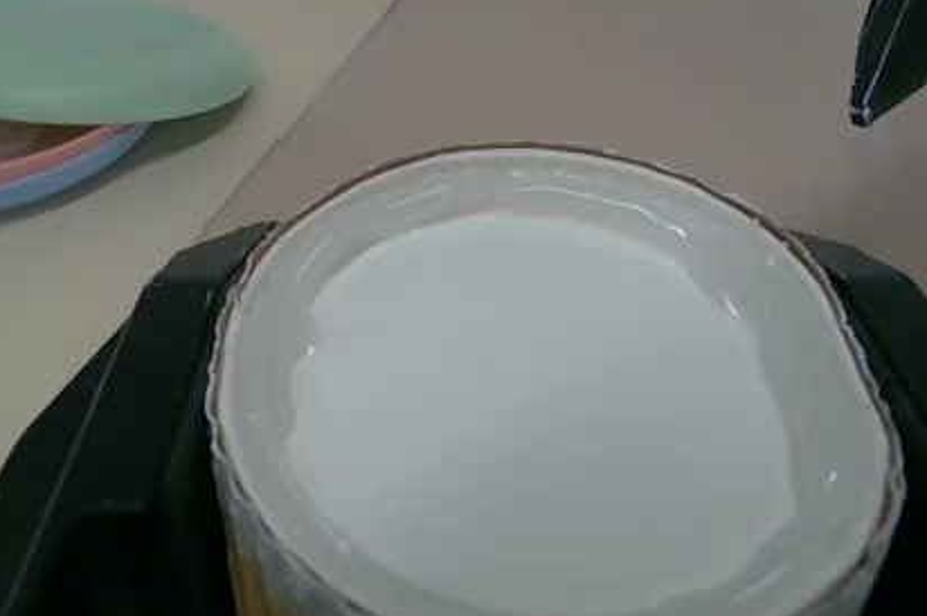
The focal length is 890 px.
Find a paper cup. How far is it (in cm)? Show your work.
Pixel: (554, 441)
Edge pixels: (212, 433), (896, 439)
Apparent size = √((896 − 212)² + (439 − 433)²) = 684 px
Actual size ≈ 4.7 cm
Distance from the camera = focal length × actual size ÷ apparent size = 890 × 4.7 ÷ 684 = 6.1 cm
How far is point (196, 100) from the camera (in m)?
0.48
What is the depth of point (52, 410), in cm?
6.4
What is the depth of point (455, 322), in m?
0.07
